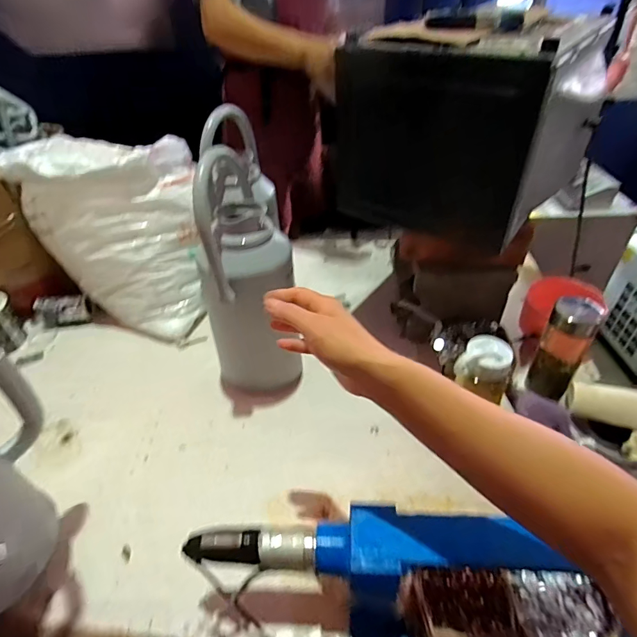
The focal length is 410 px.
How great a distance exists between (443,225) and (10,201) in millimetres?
914

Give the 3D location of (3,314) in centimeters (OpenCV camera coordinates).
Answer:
(-68.2, -0.8, 89.7)

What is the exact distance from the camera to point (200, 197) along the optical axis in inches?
22.18

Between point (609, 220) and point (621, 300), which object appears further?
point (621, 300)

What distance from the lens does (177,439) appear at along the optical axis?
2.420ft

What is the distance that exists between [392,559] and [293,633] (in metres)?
0.208

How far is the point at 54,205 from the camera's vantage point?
828 mm

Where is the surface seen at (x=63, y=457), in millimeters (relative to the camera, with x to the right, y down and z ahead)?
(-440, 240, 713)

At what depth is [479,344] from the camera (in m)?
0.634

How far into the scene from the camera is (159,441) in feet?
2.401

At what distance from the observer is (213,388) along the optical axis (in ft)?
2.713

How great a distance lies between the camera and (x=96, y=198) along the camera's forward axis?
0.826 meters

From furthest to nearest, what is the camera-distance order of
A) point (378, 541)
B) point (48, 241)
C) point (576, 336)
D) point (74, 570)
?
point (48, 241)
point (576, 336)
point (74, 570)
point (378, 541)

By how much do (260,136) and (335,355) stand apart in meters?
1.108

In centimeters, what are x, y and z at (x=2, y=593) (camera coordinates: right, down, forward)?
(-36.4, 31.6, 47.7)

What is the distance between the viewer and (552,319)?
27.66 inches

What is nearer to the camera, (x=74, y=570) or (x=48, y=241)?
(x=74, y=570)

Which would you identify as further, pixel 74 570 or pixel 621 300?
pixel 621 300

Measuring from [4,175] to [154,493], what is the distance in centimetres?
67.4

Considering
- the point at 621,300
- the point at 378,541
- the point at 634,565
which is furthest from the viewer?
the point at 621,300

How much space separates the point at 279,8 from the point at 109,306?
895 mm

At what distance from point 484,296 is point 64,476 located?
84.9cm

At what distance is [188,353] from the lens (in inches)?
36.02
